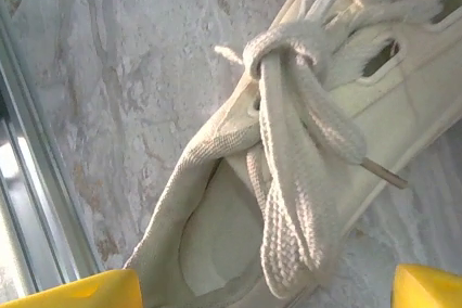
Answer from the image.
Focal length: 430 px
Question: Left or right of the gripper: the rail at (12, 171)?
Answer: Left

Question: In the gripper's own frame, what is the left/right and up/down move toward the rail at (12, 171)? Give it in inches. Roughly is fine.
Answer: 8 in to the left / 4 in down

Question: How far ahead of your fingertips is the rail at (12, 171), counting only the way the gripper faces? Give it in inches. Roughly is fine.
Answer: Approximately 9 in

